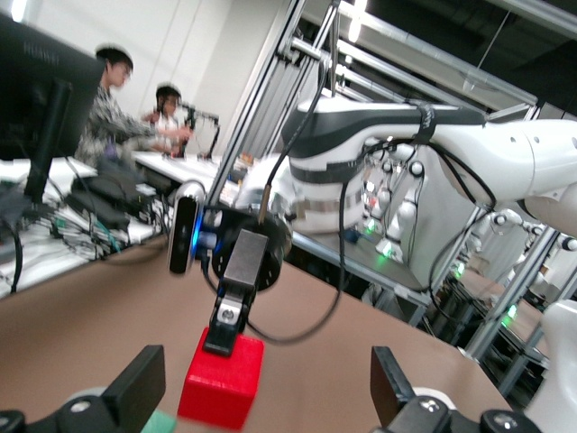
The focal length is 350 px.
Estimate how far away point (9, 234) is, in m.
0.704
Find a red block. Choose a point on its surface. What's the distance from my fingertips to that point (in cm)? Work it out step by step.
Where the fingertips would meet: at (269, 352), depth: about 16.4 cm
Red block: at (221, 385), depth: about 18.6 cm
Forward = object depth - fingertip depth = 18.6 - 16.4 = 2.2 cm
Right of the fingertips: about -2.7 cm
Down from the fingertips: about 2.6 cm
Total distance = sqrt(forward^2 + right^2 + down^2) = sqrt(2.2^2 + (-2.7)^2 + 2.6^2) = 4.3 cm
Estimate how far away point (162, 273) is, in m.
0.889
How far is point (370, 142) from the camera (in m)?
0.472
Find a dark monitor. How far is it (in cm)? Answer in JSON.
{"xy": [49, 80], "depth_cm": 86.2}
